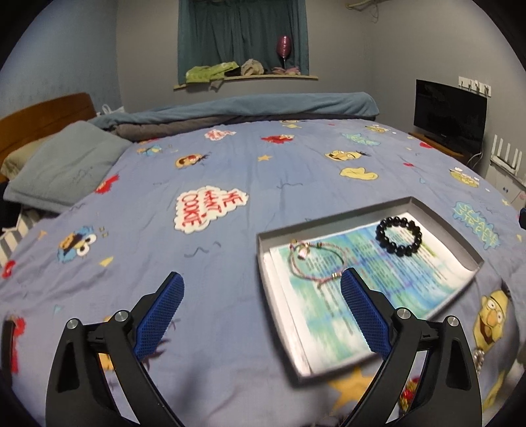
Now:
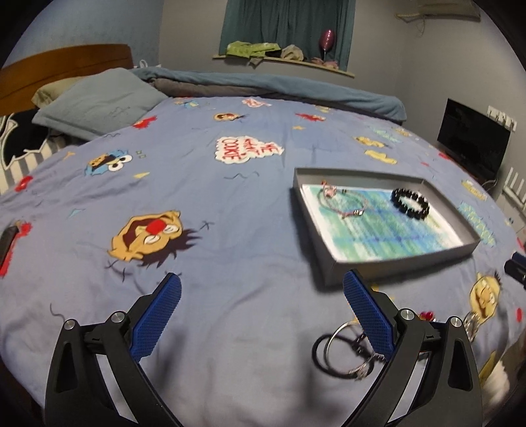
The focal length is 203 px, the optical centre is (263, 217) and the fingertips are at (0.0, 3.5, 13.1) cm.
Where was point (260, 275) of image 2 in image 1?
[229, 383]
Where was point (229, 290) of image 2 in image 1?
[202, 402]
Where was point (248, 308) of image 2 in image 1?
[223, 415]
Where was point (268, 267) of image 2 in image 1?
[237, 373]
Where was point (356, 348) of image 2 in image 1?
out of view
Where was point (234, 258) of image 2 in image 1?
[202, 367]
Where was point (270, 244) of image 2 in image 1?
[237, 344]
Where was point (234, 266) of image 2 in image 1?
[202, 377]
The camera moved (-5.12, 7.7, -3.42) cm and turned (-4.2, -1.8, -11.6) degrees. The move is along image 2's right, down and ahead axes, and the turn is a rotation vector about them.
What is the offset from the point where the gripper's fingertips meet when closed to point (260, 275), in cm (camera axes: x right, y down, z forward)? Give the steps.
Match in image 1: (229, 383)
Lens distortion: too large to triangulate
Depth by eye ≈ 18.1 cm
Right of the camera ≈ -0.3 cm
Down from the camera ≈ 5.4 cm
Offset = (right, down, depth) - fingertips = (-0.3, 5.4, 18.1) - (0.0, 3.5, 13.1) = (-0.3, 1.9, 5.0) cm
If I closed now, would that point be between the fingertips? no
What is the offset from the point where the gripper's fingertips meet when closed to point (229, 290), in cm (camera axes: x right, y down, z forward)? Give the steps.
Match in image 1: (202, 402)
Lens distortion: too large to triangulate
Depth by eye ≈ 16.4 cm
Right of the camera ≈ -2.9 cm
Down from the camera ≈ 6.3 cm
Offset = (right, down, depth) - fingertips = (-2.9, 6.3, 16.4) - (0.0, 3.5, 13.1) = (-2.9, 2.8, 3.3) cm
If I closed now, would that point be between the fingertips? no
